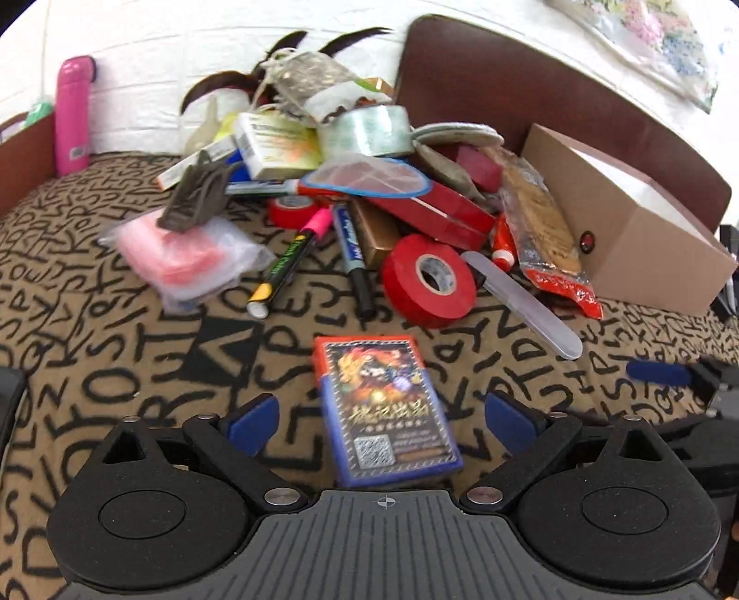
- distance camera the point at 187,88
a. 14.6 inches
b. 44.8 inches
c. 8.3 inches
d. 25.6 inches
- a
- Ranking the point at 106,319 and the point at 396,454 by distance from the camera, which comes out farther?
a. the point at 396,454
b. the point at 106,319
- b
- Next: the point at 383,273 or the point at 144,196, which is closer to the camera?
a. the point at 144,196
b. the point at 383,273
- b
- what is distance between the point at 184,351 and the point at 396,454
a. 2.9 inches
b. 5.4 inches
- b
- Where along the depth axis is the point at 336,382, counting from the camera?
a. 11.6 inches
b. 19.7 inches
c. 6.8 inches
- c
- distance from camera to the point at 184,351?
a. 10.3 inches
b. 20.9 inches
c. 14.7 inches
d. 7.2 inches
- d
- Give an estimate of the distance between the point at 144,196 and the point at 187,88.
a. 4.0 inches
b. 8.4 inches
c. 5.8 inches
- b
